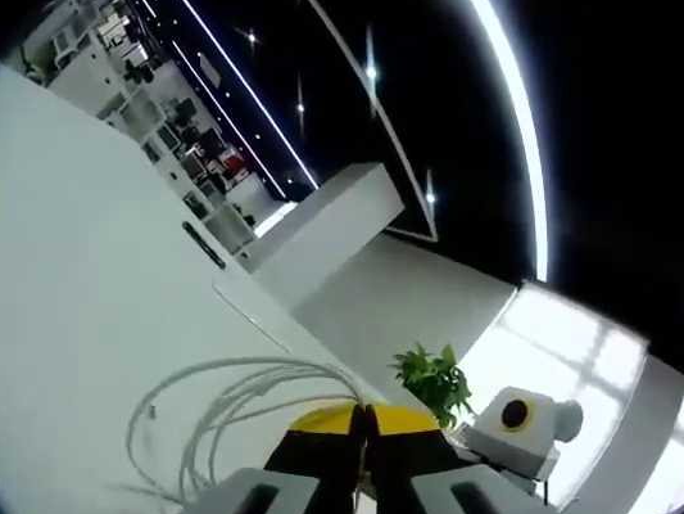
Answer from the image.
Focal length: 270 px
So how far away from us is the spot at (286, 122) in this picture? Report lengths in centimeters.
The depth is 432.3 centimeters.
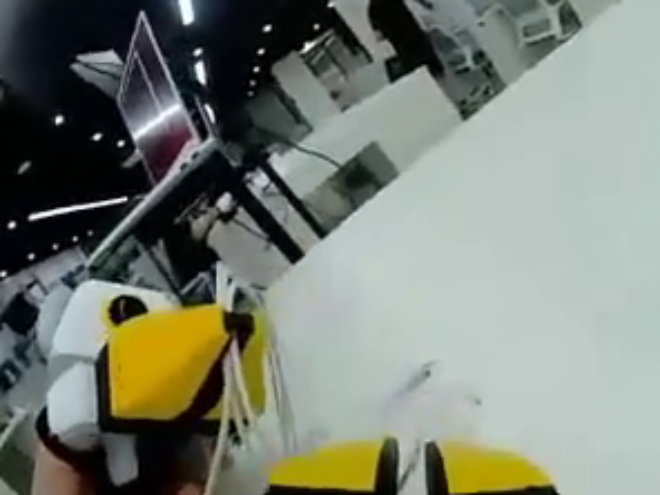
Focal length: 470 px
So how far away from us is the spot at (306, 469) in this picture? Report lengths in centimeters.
The depth is 9.7 centimeters.
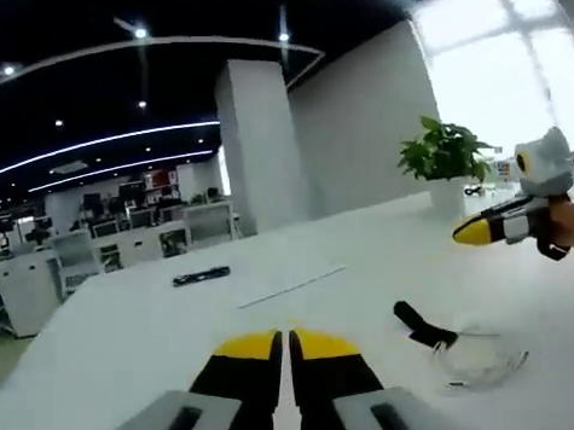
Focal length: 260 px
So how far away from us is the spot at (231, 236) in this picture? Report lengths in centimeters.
The depth is 217.0 centimeters.
